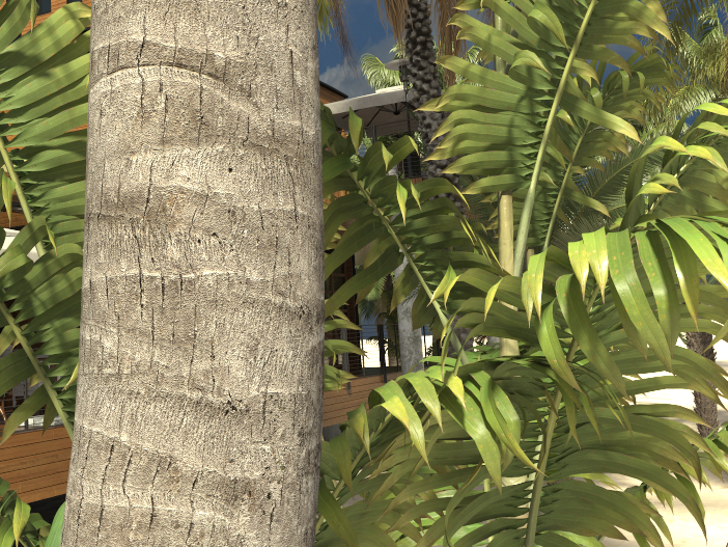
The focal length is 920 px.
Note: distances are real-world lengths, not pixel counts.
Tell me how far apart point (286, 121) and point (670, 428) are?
1.72 metres

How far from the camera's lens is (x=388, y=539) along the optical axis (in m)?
3.07

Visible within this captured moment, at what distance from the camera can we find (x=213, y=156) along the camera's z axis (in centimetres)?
137

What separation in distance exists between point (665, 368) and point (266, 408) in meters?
1.60

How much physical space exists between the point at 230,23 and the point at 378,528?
207 cm

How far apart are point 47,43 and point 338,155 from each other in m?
0.97

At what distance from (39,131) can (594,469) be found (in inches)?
79.2

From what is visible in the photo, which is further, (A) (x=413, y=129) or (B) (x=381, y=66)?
(B) (x=381, y=66)

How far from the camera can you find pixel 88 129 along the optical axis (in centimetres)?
149

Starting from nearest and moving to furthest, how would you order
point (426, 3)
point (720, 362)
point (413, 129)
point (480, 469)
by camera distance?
1. point (480, 469)
2. point (426, 3)
3. point (413, 129)
4. point (720, 362)

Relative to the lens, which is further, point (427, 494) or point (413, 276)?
point (413, 276)

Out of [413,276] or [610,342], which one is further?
[413,276]

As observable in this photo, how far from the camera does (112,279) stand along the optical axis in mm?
1379

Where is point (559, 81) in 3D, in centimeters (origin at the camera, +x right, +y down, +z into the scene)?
(71, -69, 333)

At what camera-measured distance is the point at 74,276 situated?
2.66 m

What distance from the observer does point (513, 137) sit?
3.26 m

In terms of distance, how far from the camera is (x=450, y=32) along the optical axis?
11000 millimetres

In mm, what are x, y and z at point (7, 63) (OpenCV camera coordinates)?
(-1094, -643, 2753)

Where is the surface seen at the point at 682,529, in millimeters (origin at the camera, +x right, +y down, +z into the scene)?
(3891, 3124, 11597)

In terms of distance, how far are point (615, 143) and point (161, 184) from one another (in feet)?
16.1

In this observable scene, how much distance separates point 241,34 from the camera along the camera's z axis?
4.61ft

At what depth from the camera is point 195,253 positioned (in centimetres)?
135

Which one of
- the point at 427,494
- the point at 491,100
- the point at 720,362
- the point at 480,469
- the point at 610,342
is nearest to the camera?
the point at 610,342
